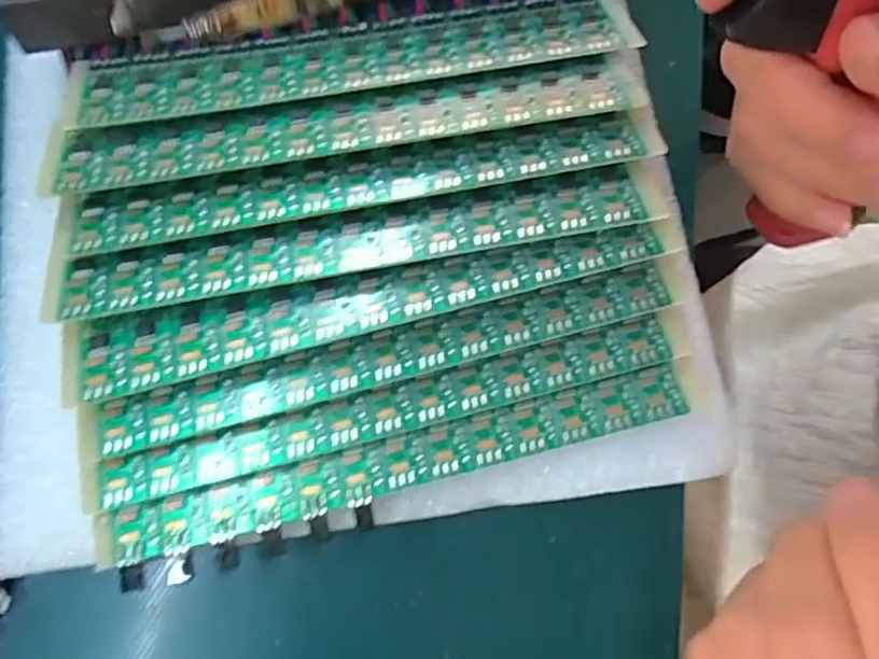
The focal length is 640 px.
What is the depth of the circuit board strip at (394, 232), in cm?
17.2
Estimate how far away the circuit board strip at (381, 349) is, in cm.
17.4
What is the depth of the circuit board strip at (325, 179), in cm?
17.6
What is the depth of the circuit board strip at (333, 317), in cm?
17.0
